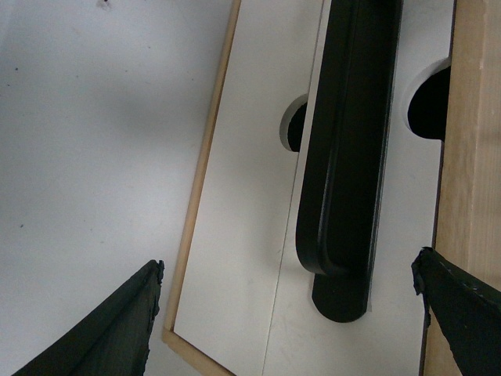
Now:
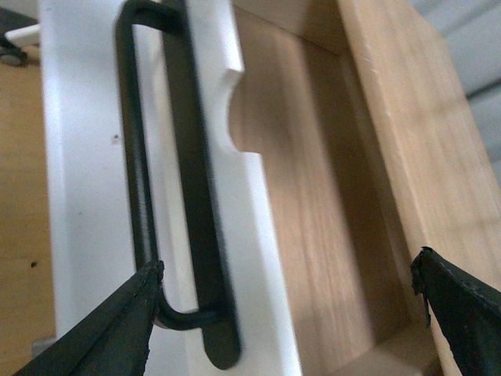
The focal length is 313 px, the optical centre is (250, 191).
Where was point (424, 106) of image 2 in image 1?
out of view
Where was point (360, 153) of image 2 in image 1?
hidden
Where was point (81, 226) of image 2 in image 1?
[13, 85]
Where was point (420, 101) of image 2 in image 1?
out of view
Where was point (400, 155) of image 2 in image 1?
[475, 120]
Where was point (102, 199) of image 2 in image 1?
[56, 64]
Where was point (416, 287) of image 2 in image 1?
on the gripper
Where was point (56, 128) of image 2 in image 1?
out of view
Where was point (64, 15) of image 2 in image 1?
out of view
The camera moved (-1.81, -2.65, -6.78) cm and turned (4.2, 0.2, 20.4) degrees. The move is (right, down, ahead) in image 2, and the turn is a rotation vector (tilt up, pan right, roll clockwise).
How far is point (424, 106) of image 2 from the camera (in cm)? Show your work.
Same point in image 1: out of view, so can't triangulate
Depth by eye ≈ 26.1 cm
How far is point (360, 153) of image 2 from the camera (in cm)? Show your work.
Same point in image 1: hidden, so can't triangulate
Depth by eye ≈ 33.3 cm
